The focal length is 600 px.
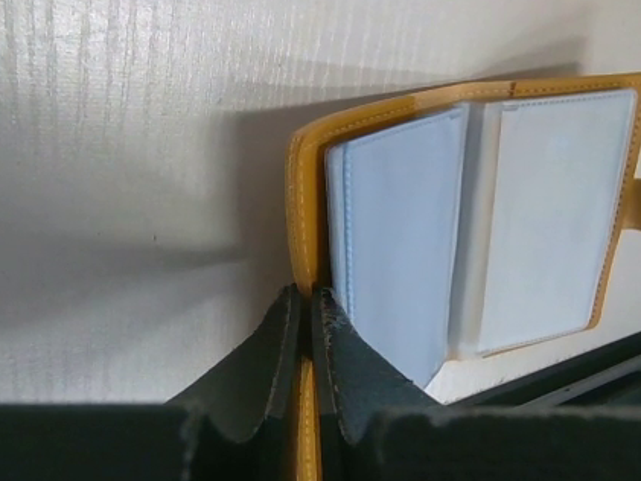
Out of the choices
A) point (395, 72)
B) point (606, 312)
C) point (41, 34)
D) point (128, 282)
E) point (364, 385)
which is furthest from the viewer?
point (606, 312)

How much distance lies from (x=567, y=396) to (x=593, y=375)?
25 millimetres

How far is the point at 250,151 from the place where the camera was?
147mm

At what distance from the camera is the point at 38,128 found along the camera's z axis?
115mm

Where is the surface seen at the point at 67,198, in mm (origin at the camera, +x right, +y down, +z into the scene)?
(-53, -9, 123)

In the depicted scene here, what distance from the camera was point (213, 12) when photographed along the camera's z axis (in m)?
0.129

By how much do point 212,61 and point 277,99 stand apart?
20mm

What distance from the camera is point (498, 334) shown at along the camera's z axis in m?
0.214

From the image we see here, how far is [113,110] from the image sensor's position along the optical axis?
0.402 feet

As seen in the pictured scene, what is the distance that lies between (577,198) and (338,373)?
147 millimetres

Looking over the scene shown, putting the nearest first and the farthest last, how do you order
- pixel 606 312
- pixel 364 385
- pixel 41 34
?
pixel 364 385 → pixel 41 34 → pixel 606 312

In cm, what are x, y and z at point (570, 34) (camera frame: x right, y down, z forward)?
(8.7, -7.3, 21.0)

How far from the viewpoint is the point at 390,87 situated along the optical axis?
0.167m

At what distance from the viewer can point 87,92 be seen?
0.118 m

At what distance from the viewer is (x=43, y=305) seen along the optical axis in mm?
128

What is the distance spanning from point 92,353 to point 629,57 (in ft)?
0.745

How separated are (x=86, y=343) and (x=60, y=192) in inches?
1.46

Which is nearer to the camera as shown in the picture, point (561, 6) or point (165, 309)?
point (165, 309)

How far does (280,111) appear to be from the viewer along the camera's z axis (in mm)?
148

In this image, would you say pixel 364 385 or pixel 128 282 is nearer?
pixel 364 385

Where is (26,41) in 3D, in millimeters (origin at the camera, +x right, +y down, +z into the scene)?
(-55, -37, 109)

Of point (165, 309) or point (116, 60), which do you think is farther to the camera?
point (165, 309)

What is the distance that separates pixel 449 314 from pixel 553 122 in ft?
0.230
